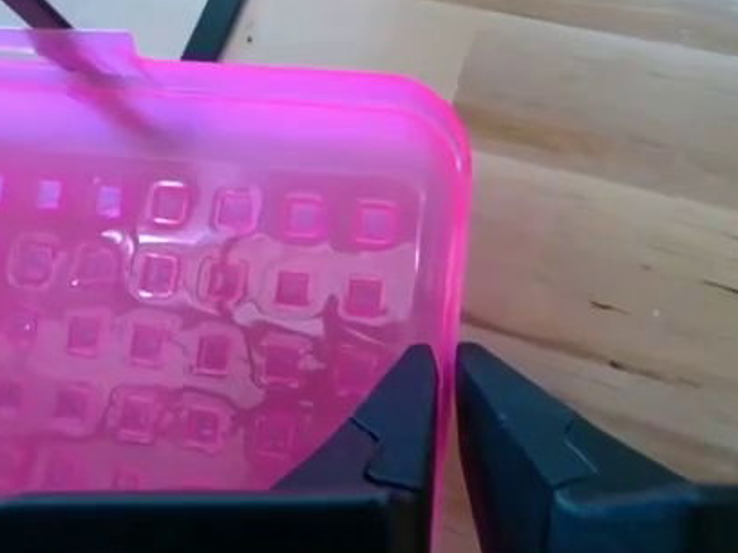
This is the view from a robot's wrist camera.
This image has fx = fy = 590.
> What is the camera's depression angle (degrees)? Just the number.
72
